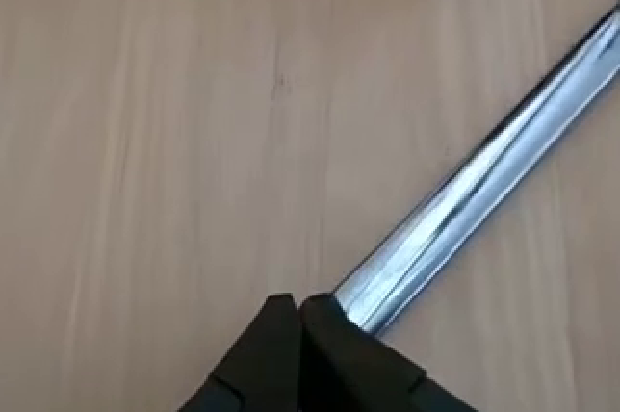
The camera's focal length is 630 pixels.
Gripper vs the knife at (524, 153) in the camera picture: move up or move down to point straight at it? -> That's a move up.
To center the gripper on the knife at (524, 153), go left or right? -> right
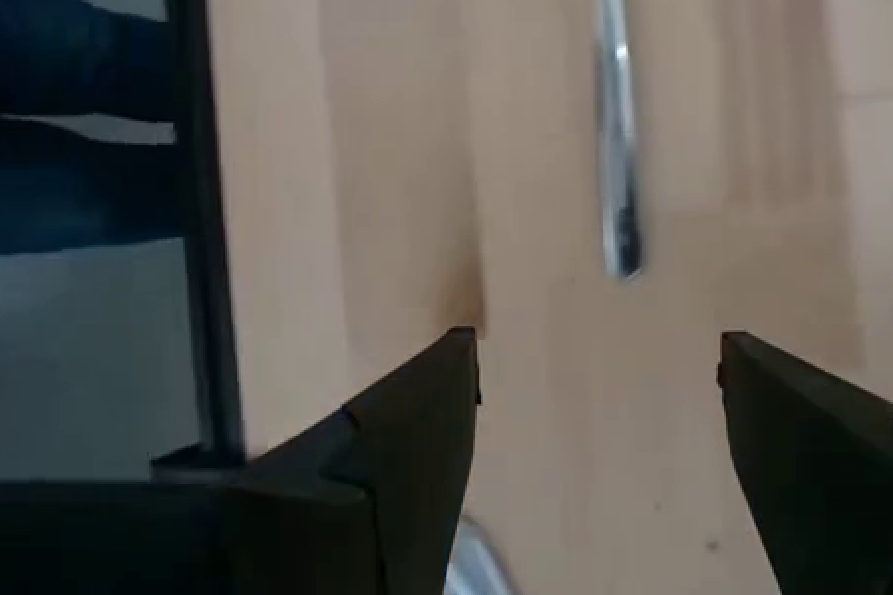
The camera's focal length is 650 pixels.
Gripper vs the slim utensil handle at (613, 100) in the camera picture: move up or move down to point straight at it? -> That's a move up.
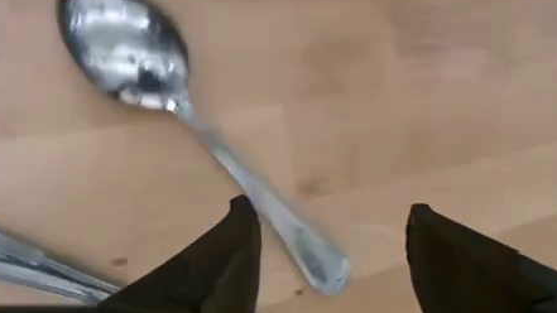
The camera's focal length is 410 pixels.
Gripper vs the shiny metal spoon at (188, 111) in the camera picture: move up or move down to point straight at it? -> That's a move up.
